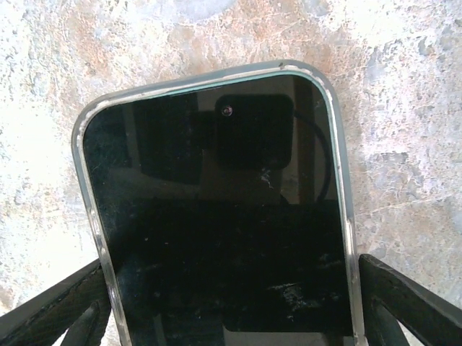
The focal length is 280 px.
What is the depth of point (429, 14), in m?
0.086
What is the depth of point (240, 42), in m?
0.088
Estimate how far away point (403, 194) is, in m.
0.093
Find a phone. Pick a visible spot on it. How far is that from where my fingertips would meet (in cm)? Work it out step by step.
Where the fingertips would meet: pixel (234, 271), depth ≈ 9.6 cm
Phone: pixel (212, 174), depth ≈ 9.2 cm
Ahead = object depth - fingertip depth = 9.2 - 9.6 = -0.4 cm
Right of the fingertips ≈ -0.7 cm
Down from the fingertips ≈ -3.3 cm
Straight-line distance = √(ahead² + right² + down²) = √((-0.4)² + (-0.7)² + (-3.3)²) = 3.4 cm
